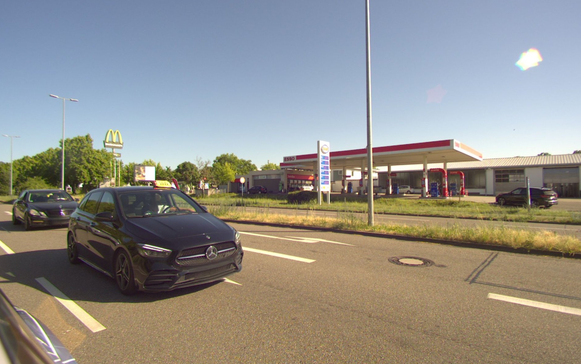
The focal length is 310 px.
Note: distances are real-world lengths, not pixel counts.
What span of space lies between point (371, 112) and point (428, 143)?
83.4 ft

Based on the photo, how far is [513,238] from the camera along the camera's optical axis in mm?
7168

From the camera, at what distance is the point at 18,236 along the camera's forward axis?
10.1 metres

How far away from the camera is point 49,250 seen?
25.1 ft

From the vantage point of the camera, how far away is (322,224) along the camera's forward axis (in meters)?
10.5

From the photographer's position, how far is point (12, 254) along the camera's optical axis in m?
7.14

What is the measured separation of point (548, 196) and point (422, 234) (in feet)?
72.6

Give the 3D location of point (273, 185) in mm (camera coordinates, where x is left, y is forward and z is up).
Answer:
(3112, 56875, -642)

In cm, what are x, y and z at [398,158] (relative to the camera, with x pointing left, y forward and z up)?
(-1414, 4009, 300)

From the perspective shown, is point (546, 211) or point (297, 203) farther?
point (297, 203)

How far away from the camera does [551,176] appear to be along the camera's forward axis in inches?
1743

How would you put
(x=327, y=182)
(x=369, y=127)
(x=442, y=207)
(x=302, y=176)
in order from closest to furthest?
1. (x=369, y=127)
2. (x=442, y=207)
3. (x=327, y=182)
4. (x=302, y=176)

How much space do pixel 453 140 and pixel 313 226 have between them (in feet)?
86.4

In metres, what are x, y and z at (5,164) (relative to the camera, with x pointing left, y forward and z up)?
(50.80, 53.84, 2.98)

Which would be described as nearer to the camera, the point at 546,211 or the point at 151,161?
the point at 546,211

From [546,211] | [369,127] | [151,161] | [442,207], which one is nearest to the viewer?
[369,127]

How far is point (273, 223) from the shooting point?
1175 cm

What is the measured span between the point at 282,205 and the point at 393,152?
45.5 feet

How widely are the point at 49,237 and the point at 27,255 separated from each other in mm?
2921

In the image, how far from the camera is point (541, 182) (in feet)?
147

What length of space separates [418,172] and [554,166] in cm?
1848

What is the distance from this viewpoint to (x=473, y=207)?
86.0 ft

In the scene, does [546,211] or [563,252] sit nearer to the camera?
[563,252]
